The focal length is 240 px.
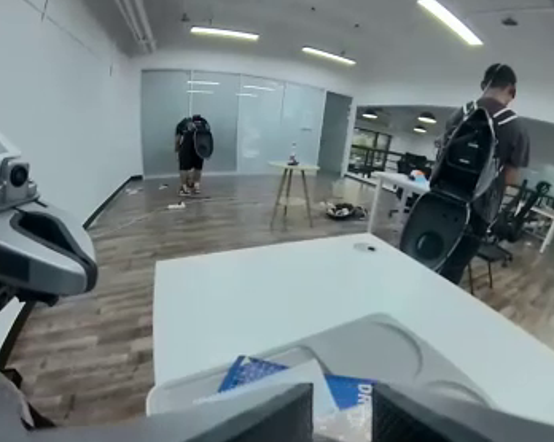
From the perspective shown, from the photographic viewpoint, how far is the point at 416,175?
231.8 cm

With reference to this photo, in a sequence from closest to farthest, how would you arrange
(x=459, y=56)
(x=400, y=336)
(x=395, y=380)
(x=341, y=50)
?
(x=395, y=380) < (x=400, y=336) < (x=459, y=56) < (x=341, y=50)

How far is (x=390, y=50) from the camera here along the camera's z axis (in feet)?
14.423

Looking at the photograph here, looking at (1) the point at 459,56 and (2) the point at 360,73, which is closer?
(1) the point at 459,56

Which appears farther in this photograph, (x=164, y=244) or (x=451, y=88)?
(x=451, y=88)

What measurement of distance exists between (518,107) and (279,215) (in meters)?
4.070

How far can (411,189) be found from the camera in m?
2.101

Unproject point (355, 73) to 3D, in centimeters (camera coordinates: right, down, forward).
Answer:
(173.4, -370.2, 543.7)

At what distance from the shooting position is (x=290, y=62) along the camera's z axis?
5217mm

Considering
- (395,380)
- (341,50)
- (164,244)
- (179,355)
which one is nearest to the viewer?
(395,380)

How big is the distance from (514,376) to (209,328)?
48.7cm

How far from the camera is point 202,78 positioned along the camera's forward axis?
4952 millimetres

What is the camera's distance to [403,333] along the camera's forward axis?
8.33 inches

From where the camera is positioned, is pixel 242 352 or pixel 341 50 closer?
pixel 242 352

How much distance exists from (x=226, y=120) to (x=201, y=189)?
1.944 meters

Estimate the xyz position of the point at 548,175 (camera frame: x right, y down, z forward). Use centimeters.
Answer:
(451.3, -106.9, 255.0)

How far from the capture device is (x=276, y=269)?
1.650ft

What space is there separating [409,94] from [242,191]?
3817 mm

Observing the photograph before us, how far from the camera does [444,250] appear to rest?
3.317 feet

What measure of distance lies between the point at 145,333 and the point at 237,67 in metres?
5.420

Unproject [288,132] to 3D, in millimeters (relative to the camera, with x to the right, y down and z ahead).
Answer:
(230, -2102, 5766)

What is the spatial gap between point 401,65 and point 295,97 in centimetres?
244.2

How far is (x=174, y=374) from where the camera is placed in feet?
0.858
